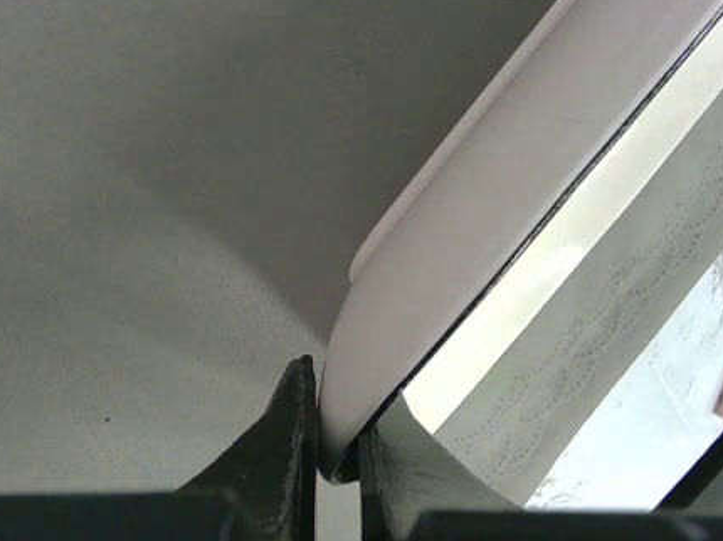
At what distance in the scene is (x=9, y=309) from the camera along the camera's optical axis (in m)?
0.158

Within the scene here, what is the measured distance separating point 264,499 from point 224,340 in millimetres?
125

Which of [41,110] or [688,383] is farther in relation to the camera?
[688,383]

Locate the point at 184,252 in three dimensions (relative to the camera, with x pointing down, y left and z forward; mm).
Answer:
(-5, 48, 176)

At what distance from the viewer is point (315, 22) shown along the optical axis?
6.61 inches

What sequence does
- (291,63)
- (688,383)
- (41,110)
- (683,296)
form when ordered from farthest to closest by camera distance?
(688,383) > (683,296) > (291,63) > (41,110)

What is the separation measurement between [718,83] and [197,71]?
0.203 meters

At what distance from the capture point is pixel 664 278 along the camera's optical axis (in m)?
0.289

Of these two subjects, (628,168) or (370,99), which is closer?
(370,99)

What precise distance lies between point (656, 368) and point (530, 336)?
12.2 cm

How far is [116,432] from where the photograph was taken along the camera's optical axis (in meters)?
0.187

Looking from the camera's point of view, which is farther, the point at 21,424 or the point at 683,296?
the point at 683,296

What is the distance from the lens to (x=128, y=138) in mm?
156

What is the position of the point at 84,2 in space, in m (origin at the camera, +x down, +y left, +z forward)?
(-0.057, 0.059, 0.140)

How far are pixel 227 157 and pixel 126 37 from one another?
0.037 m

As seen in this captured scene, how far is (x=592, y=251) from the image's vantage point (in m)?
0.259

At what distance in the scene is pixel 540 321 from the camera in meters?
0.261

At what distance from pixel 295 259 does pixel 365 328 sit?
0.089 metres

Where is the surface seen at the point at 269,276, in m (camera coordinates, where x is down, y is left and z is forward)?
(0.002, 0.027, 0.193)

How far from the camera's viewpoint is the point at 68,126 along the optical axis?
14.8 cm

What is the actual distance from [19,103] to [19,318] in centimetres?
5.3

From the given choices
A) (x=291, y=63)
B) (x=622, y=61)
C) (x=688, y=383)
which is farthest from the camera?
(x=688, y=383)

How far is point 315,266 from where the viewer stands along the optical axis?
7.83 inches
